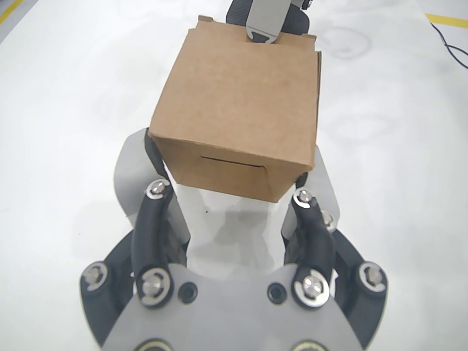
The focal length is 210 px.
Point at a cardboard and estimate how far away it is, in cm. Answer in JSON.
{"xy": [235, 118], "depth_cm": 9.4}
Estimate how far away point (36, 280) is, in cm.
13.3
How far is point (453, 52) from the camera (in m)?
1.10
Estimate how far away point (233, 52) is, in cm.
11.8
